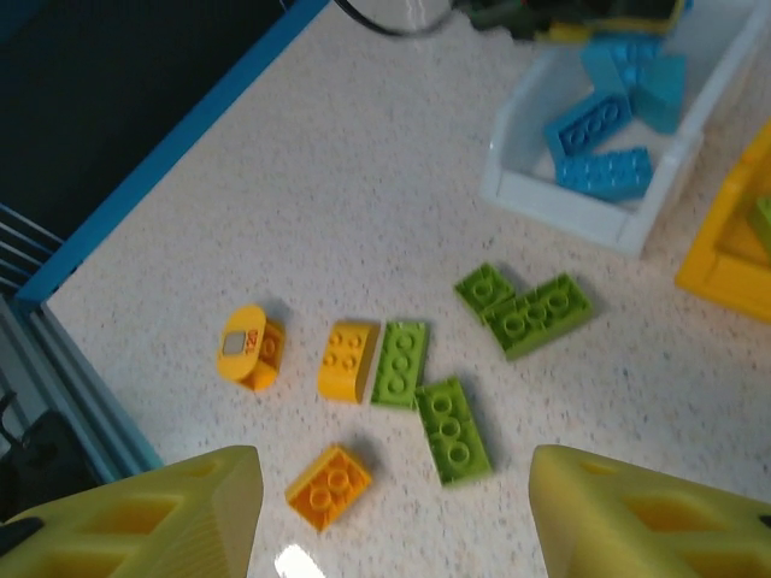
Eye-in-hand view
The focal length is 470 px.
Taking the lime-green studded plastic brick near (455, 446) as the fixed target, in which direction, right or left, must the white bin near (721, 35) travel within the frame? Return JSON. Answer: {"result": "left"}
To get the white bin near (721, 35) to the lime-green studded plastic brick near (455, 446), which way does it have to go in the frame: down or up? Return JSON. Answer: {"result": "down"}
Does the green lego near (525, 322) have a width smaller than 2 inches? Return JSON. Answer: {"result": true}
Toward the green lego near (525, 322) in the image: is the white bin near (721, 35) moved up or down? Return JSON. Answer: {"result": "down"}
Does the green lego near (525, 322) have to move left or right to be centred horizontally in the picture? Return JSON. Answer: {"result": "left"}
